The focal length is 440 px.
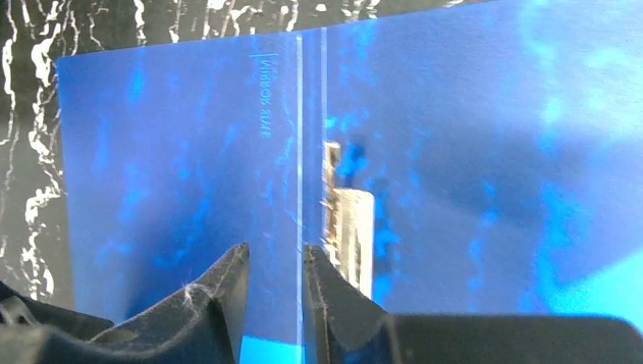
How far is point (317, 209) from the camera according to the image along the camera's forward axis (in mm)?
304

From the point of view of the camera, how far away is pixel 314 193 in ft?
0.997

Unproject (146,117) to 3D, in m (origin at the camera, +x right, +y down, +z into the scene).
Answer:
(-0.145, -0.053, 0.358)

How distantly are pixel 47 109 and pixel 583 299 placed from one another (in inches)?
17.96

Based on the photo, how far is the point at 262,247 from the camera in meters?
0.325

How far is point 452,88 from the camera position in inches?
10.36

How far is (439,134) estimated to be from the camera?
268 millimetres

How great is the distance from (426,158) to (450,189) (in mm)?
23

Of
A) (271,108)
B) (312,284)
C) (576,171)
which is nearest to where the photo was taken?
(312,284)

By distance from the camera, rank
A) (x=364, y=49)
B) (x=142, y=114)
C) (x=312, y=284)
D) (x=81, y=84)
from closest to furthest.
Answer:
(x=312, y=284) → (x=364, y=49) → (x=142, y=114) → (x=81, y=84)

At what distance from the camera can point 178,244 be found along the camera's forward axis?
0.356 meters

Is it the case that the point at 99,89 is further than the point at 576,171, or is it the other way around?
the point at 99,89

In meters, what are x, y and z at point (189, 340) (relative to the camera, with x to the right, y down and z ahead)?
(-0.021, 0.025, 0.068)

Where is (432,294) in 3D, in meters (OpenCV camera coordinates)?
(0.069, 0.070, 0.277)

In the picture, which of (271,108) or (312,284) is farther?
(271,108)

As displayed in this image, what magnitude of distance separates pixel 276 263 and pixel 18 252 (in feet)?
1.043

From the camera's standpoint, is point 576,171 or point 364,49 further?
point 364,49

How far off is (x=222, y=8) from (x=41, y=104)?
0.223 m

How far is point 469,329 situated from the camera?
33 mm

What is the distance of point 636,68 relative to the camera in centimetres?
22.9

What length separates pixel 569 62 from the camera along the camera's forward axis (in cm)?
24.0

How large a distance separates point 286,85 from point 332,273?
8.49 inches

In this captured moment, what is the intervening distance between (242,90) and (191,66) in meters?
0.049
